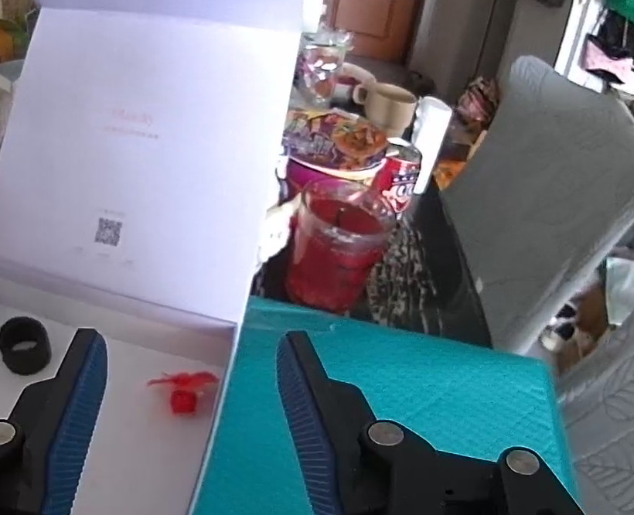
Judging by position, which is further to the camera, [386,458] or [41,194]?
[41,194]

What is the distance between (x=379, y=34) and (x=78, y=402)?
3965 mm

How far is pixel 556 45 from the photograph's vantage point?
162.9 centimetres

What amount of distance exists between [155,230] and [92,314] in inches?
3.52

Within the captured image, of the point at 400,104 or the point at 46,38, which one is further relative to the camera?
the point at 400,104

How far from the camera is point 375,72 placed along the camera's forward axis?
3480mm

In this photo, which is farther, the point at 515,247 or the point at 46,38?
the point at 515,247

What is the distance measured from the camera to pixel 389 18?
3.48 m

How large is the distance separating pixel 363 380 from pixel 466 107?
2258mm

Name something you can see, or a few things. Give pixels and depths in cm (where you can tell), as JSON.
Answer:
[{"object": "white box", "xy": [185, 490]}, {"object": "red drink cup", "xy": [338, 246], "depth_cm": 39.3}, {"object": "black ring", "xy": [25, 344]}]

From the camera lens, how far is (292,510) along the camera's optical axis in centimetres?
29.6

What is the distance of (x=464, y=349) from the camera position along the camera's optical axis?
1.400ft

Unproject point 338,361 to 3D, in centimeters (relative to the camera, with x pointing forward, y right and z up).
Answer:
(39.8, 2.0, -8.7)

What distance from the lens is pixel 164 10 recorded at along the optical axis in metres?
0.31

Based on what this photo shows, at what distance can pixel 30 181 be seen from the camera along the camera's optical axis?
12.35 inches

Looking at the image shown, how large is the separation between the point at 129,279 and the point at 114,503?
0.16 meters

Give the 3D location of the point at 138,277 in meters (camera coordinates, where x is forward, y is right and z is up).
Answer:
(0.327, -0.128, -0.016)

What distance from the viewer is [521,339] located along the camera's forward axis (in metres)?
0.71
